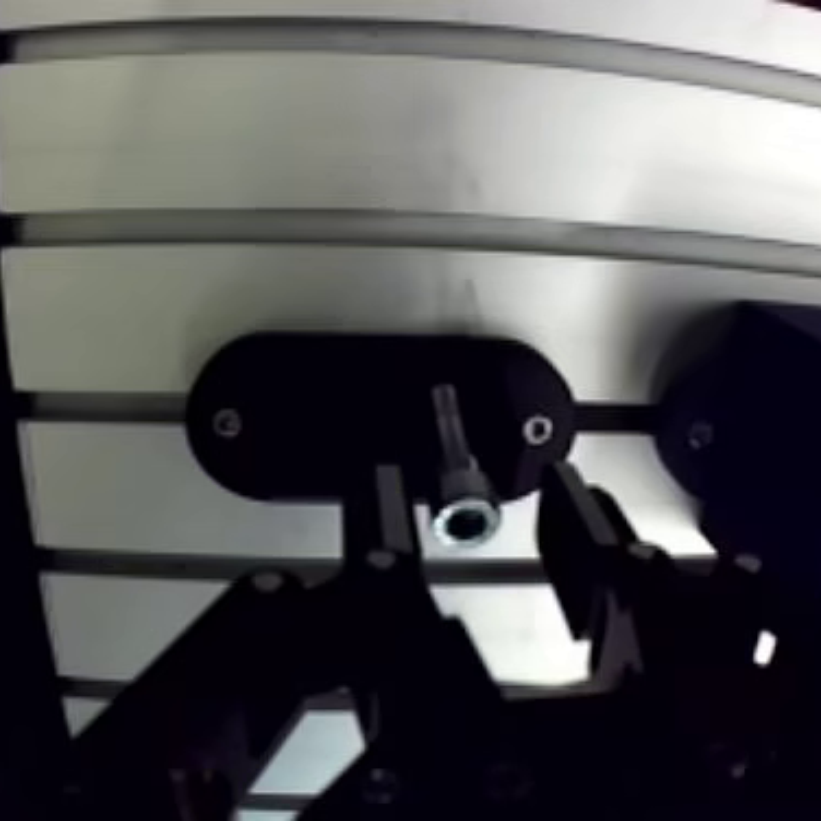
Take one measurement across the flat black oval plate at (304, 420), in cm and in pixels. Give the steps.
Physical size: about 10.4 cm
Opposite edges: (186, 415), (577, 424)
Apparent size = sqrt((577 - 186)^2 + (424 - 415)^2) = 391 px
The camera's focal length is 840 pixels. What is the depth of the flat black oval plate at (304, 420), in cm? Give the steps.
Depth = focal length * physical size / apparent size = 840 * 10.4 / 391 = 22.3 cm
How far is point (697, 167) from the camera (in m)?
0.204
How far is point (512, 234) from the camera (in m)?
0.218
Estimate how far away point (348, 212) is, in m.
0.216
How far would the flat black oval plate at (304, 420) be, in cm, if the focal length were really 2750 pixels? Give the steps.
Depth = focal length * physical size / apparent size = 2750 * 10.4 / 391 = 73.1 cm
